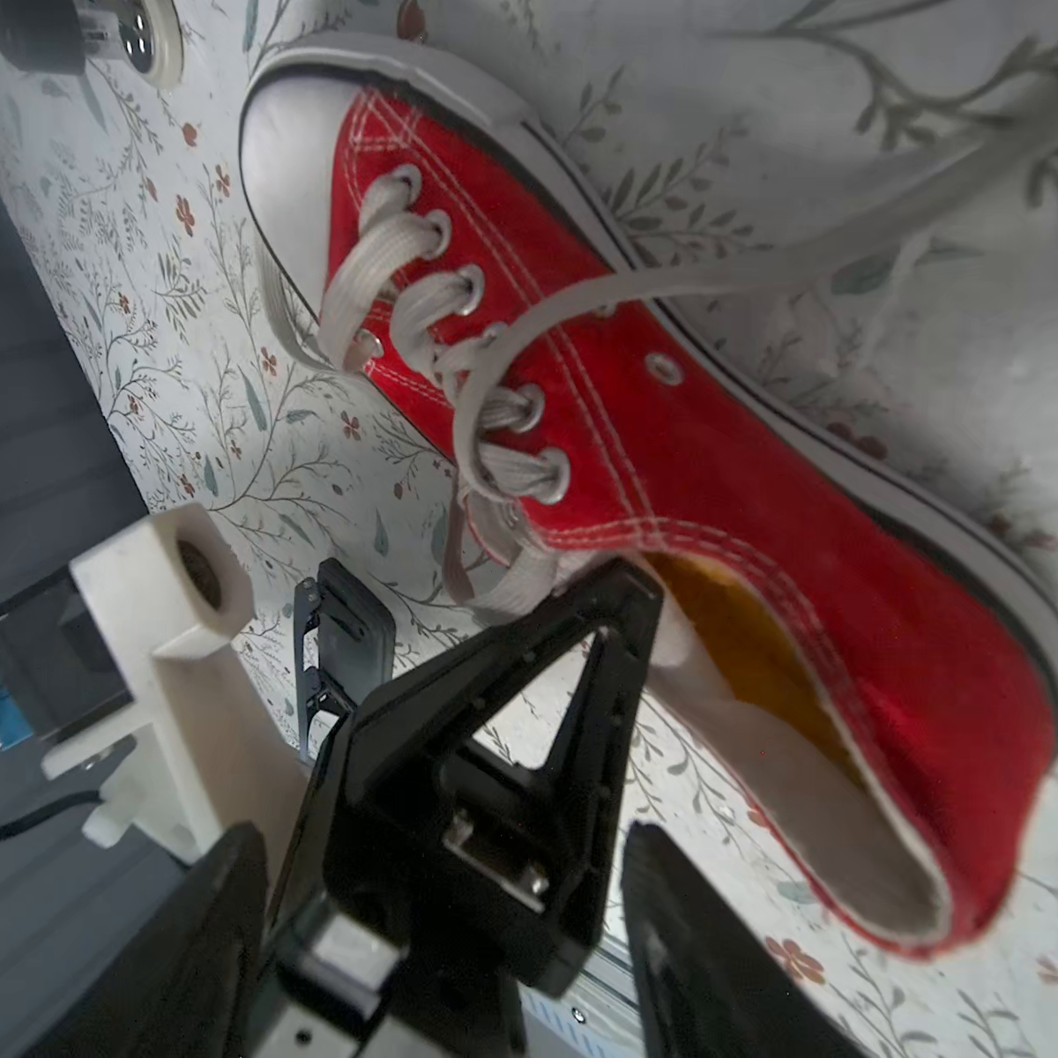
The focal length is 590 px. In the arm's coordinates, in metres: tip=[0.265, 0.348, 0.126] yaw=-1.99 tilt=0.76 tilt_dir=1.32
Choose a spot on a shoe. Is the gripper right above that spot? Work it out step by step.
Shoe: pixel (868, 666)
Going straight down, the gripper lands at: (664, 622)
Gap right in the image ≈ 0.038 m
Gap up in the image ≈ 0.019 m (as if seen from straight overhead; perspective puts the point's pixel below the landing spot)
Image right, in the arm's axes = (cos(yaw), sin(yaw)) = (cos(-1.99), sin(-1.99)) = (-0.407, -0.913)
Image up, in the arm's axes = (-sin(yaw), cos(yaw)) = (0.913, -0.407)
Move = gap right × image right + gap up × image up = 0.038 × (-0.407, -0.913) + 0.019 × (0.913, -0.407) = (0.002, -0.042) m
Target = tip + move = (0.265, 0.348) + (0.002, -0.042) = (0.267, 0.306) m
Length of the move = √(0.002² + (-0.042)²) = 0.042 m
Lined up (within 0.02 m)? 0.042 ≥ 0.02, so no
